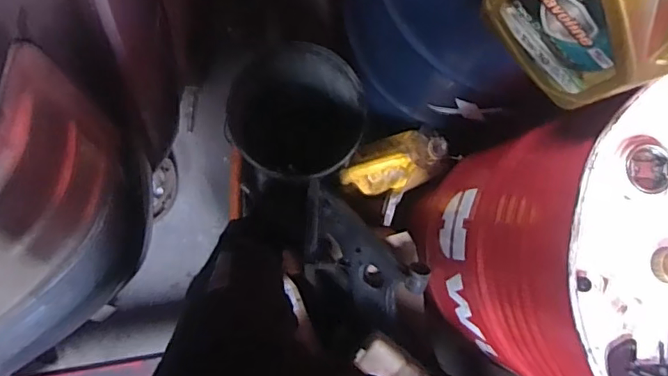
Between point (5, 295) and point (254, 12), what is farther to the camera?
point (254, 12)

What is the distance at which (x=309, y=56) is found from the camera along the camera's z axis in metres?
1.24

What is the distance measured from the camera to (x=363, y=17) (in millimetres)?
1272

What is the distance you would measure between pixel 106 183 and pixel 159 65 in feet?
0.85

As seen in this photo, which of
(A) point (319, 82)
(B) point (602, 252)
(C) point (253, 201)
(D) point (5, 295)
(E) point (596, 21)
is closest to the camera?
(E) point (596, 21)

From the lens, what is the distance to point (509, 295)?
3.021ft

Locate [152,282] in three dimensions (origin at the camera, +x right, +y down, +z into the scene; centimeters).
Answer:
(-48.6, 25.2, 142.5)

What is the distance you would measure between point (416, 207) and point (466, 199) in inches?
9.42

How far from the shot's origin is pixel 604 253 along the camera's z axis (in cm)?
66.9

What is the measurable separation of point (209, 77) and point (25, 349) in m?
1.01

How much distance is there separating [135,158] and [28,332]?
0.27 m

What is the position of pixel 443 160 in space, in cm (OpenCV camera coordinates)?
(26.2, -6.6, 127.4)

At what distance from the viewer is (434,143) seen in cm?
127.2

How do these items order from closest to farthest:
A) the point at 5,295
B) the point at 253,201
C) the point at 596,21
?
1. the point at 596,21
2. the point at 5,295
3. the point at 253,201

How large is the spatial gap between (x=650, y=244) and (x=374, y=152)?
689 mm

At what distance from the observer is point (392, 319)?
4.074ft

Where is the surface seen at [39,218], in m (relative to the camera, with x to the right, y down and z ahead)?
(-0.298, 0.031, 0.539)

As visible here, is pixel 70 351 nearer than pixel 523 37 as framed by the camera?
No

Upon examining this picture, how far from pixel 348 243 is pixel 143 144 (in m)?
0.59

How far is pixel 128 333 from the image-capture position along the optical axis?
4.624ft

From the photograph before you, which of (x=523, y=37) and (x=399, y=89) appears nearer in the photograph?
(x=523, y=37)

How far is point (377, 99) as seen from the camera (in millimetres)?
1350

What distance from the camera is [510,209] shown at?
90.0 cm
